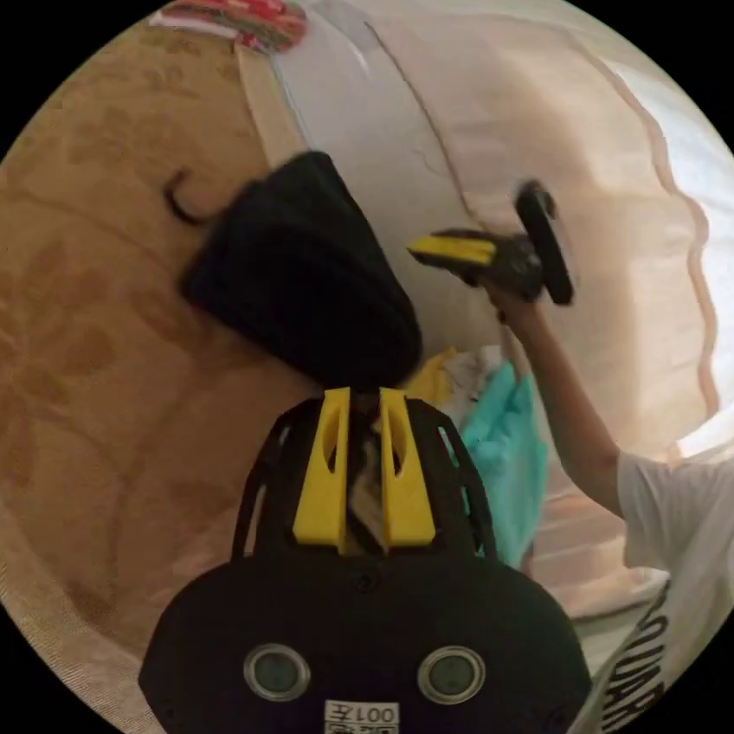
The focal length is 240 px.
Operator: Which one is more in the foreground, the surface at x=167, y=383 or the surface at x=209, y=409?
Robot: The surface at x=167, y=383.
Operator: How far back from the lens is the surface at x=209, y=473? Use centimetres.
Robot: 15.8 cm.
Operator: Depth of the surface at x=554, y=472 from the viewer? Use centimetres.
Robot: 42.1 cm.
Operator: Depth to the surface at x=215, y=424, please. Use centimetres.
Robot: 17.4 cm.
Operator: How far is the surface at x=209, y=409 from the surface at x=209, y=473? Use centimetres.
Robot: 5.1 cm.
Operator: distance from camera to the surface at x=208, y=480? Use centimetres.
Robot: 15.5 cm.
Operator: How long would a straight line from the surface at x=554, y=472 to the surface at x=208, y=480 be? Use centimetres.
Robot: 62.8 cm.
